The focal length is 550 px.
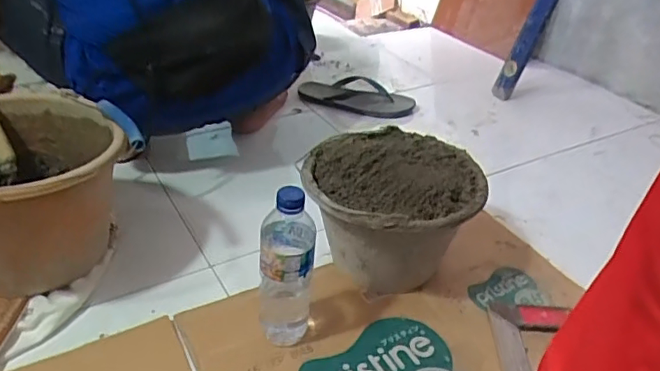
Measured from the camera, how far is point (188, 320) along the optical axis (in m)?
0.73

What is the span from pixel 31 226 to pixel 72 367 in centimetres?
18.2

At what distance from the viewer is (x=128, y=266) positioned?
2.722 ft

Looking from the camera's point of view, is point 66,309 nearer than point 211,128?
Yes

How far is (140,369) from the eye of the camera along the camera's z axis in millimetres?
673

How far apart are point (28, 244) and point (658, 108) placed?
1.37 metres

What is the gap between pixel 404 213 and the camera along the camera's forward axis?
2.258 ft

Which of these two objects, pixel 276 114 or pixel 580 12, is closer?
pixel 276 114

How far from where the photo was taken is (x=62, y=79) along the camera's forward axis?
95.5 cm

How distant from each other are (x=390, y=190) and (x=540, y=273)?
0.31m

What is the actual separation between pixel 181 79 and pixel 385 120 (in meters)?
0.52

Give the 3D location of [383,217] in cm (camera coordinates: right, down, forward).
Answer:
(6.6, 3.9, 67.8)

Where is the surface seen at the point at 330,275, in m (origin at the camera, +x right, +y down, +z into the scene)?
(0.001, 0.135, 0.817)

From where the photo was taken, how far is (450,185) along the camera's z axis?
74.4 centimetres

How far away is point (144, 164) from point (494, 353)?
0.71 meters

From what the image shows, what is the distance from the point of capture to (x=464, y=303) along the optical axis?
79.2cm

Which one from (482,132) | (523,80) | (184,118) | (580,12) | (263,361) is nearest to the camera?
(263,361)

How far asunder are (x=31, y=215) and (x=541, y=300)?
70.4 centimetres

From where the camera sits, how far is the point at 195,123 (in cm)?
111.9

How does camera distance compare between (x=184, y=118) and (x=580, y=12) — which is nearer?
(x=184, y=118)

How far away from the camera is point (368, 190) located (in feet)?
2.42

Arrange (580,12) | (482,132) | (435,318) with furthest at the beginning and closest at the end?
(580,12), (482,132), (435,318)

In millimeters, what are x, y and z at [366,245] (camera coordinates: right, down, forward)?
(49, 81, 729)
